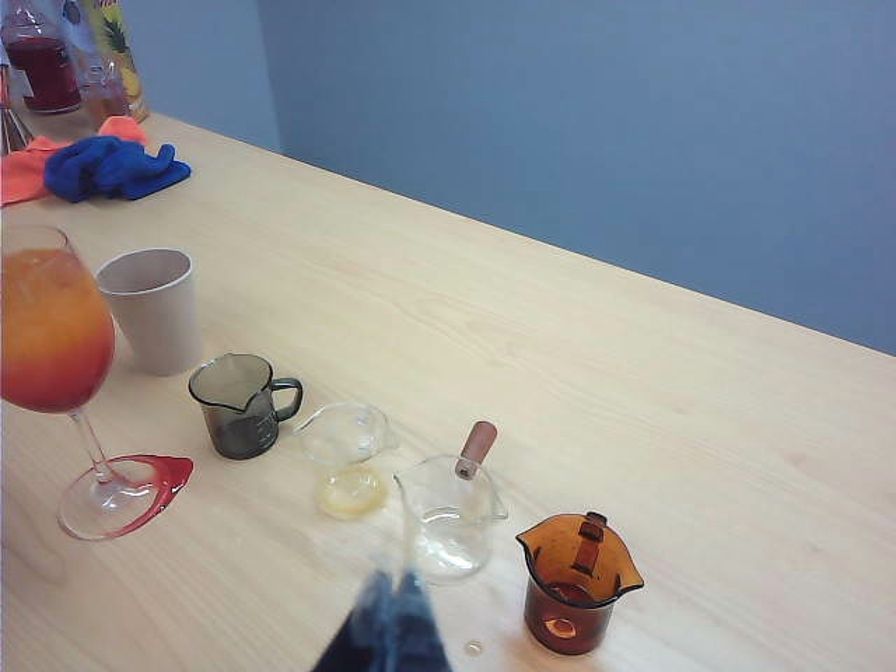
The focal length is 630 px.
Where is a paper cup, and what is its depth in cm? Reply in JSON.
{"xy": [151, 310], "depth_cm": 52.2}
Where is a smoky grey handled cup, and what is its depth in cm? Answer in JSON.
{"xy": [241, 406], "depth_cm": 46.9}
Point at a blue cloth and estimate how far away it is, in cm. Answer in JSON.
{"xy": [114, 167], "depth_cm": 82.2}
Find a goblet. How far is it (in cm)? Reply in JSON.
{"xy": [56, 338], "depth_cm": 34.8}
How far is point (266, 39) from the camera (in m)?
2.302
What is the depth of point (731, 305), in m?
0.671
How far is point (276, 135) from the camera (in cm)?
248.9
